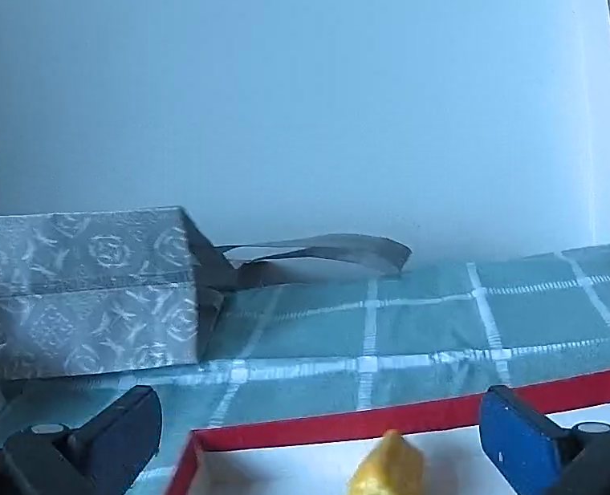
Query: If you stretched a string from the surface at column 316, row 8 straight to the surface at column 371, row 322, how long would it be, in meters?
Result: 0.365 m
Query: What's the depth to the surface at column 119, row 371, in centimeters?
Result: 42.6 cm
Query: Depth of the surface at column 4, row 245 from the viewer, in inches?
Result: 16.7 in
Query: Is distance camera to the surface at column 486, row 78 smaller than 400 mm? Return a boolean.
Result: false
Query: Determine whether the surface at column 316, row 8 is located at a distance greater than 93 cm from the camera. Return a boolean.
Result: false
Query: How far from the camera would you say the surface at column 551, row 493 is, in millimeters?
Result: 74 mm
